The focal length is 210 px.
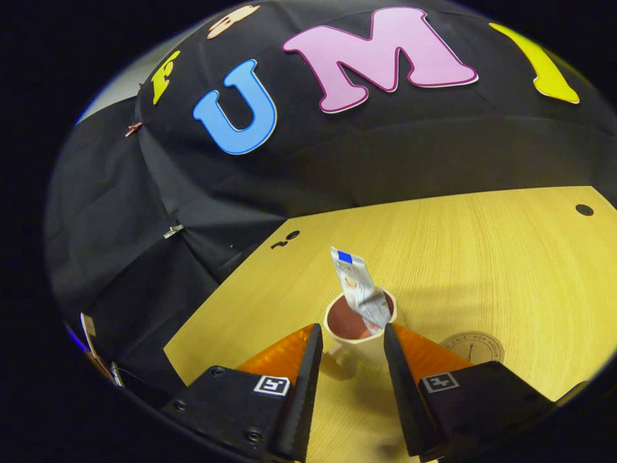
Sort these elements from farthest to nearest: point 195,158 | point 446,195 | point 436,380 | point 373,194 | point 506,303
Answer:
point 195,158, point 373,194, point 446,195, point 506,303, point 436,380

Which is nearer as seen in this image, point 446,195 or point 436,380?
point 436,380

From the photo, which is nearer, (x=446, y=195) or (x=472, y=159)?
(x=472, y=159)

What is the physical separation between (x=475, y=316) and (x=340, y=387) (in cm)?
20.1

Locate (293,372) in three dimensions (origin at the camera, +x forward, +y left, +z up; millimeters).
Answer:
(83, 12, -81)

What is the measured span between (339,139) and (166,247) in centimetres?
89.3

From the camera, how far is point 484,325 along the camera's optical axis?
153 mm

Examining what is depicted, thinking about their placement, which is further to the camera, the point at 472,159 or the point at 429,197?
the point at 429,197

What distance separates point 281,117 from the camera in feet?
1.56

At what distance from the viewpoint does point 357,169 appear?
522 millimetres

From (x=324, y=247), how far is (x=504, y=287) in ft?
1.34

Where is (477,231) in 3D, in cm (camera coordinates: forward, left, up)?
(28.8, -30.9, 0.2)

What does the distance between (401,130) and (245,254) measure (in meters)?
0.80

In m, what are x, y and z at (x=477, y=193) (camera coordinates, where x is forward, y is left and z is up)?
(0.381, -0.416, 0.114)

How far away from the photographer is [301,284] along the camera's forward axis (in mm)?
430

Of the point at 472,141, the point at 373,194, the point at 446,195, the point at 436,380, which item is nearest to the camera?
the point at 436,380

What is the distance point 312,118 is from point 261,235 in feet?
1.78

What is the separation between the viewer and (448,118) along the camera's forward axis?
303 millimetres

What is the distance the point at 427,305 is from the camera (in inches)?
9.16

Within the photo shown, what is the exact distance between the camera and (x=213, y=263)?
36.50 inches

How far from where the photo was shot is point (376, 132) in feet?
1.36

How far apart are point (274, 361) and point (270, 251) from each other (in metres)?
0.58

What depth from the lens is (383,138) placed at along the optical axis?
0.42 metres
